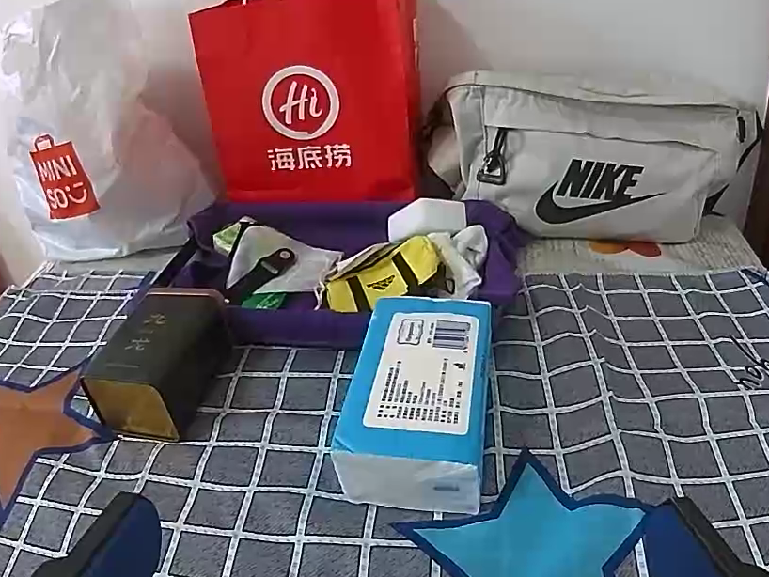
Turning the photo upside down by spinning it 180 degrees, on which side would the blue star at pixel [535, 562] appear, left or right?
Left
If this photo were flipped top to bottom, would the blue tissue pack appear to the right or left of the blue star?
Left
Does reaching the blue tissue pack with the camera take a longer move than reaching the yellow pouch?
No
